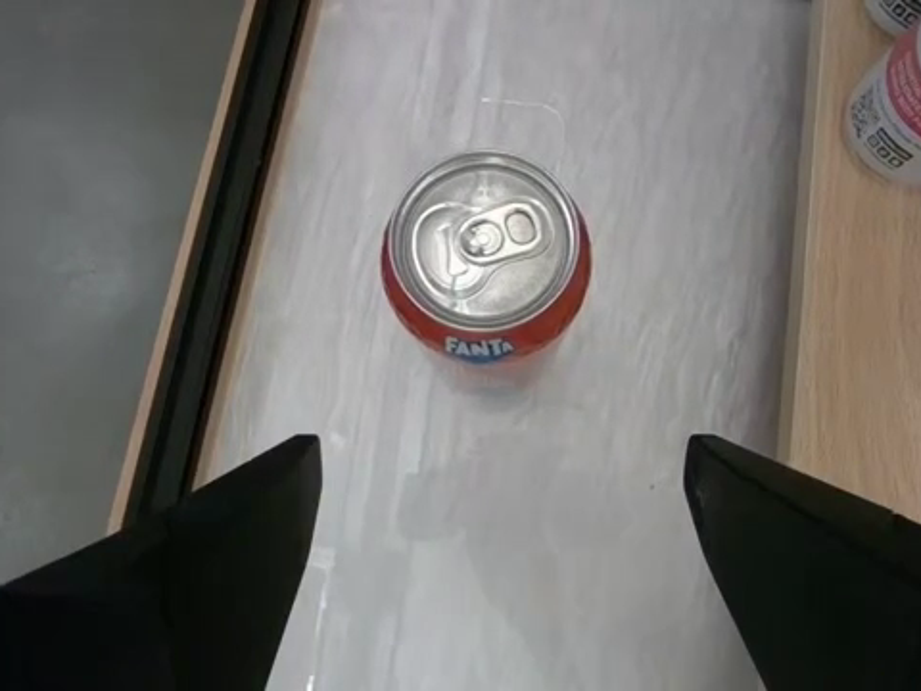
how far is the red Fanta can at [484, 260] in front of gripper along the direction its pointing
=> Around 7.7 cm.
Does the ray from the fingers go within 3 cm of the red Fanta can at [484, 260]?
=> Yep.
